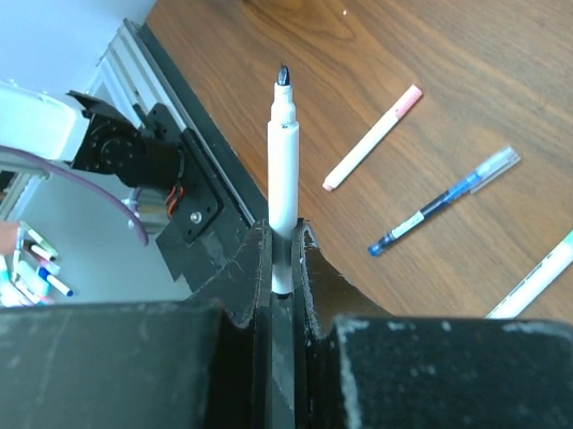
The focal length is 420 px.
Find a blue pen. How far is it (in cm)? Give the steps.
Pixel: (506, 156)
Edge pixels: (371, 254), (514, 151)
Apparent size = √((514 - 371)² + (254 - 151)²) = 176 px
True size ≈ 14.0 cm
Depth = focal length · true size / apparent size = 420 · 14.0 / 176 = 33.4 cm
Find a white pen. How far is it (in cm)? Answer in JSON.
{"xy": [282, 128], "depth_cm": 12.1}
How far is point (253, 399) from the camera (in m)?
0.061
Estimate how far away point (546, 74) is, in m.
0.310
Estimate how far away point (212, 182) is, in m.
0.499
